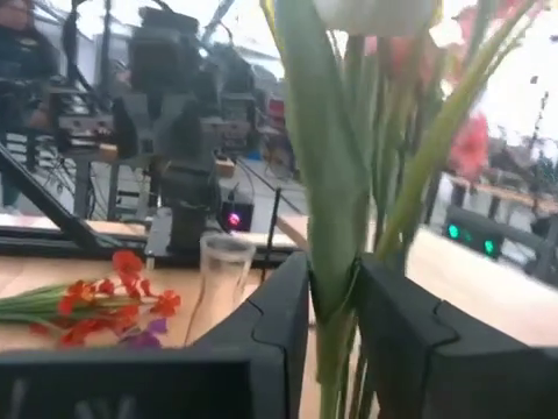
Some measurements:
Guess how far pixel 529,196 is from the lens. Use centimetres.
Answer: 335.5
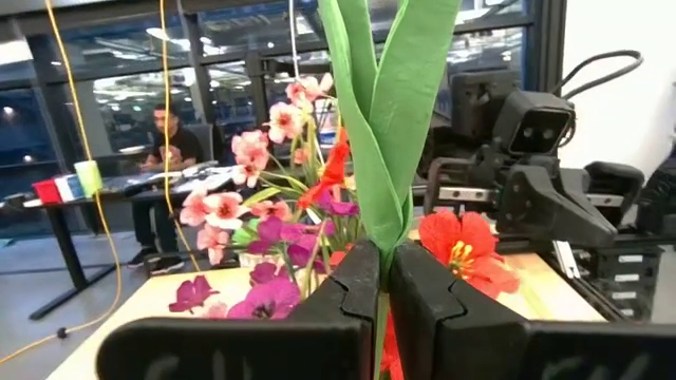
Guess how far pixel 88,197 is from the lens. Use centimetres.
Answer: 203.4
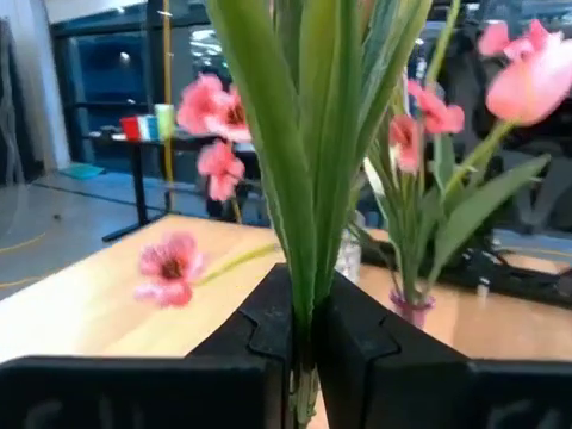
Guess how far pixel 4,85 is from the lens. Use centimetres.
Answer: 348.1
